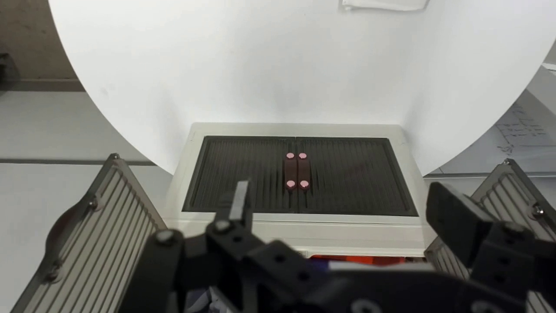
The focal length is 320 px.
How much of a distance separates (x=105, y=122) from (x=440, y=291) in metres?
1.33

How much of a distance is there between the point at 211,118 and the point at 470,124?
0.56 meters

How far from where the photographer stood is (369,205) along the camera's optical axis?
53.7 centimetres

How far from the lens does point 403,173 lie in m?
0.58

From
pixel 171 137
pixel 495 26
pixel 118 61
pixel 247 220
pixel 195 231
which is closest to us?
pixel 247 220

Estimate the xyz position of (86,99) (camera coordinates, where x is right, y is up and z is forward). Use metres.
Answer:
(-0.801, 0.239, 1.328)

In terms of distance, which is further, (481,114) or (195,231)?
(481,114)

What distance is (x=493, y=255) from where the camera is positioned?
0.306 feet

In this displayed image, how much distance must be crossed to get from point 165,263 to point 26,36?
1.72 metres

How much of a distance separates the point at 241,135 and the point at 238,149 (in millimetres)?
43

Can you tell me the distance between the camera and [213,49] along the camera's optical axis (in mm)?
607

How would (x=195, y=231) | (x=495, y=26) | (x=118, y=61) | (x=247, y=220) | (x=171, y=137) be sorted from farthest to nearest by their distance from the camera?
1. (x=171, y=137)
2. (x=118, y=61)
3. (x=495, y=26)
4. (x=195, y=231)
5. (x=247, y=220)

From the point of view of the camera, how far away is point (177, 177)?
58.8 centimetres

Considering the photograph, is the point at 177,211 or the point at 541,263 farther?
the point at 177,211

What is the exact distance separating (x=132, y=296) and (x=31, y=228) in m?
0.99

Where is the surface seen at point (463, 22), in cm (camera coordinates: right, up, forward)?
(31.8, 23.2, 55.0)

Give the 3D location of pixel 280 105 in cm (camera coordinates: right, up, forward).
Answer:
(0.4, 11.1, 68.3)

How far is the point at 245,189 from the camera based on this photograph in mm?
147

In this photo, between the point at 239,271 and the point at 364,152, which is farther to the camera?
the point at 364,152

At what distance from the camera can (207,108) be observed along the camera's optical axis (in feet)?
2.29

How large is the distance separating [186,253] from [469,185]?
0.97 metres

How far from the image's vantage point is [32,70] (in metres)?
1.45

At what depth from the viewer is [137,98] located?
68.8 cm
